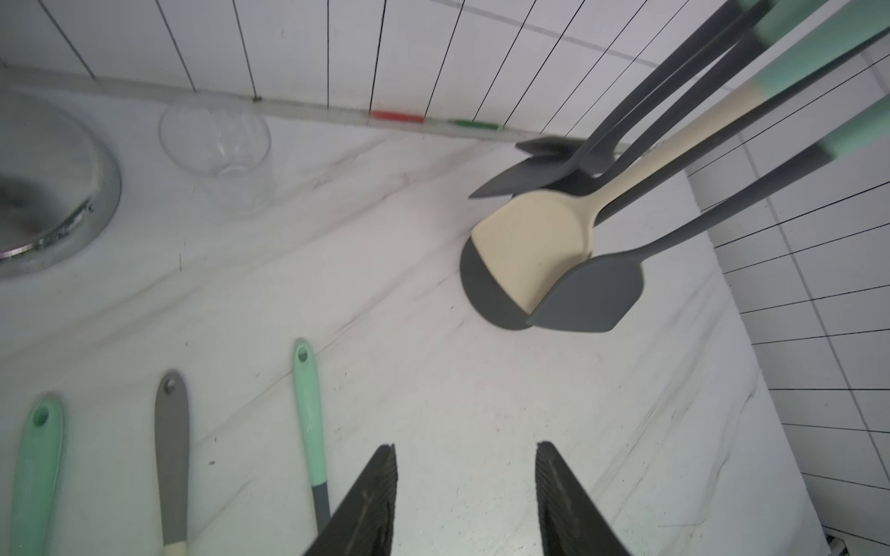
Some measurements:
Operator: Determine whether the dark grey blade at (594,294) is within 10 cm of the end-effector fingertips.
Robot: nope
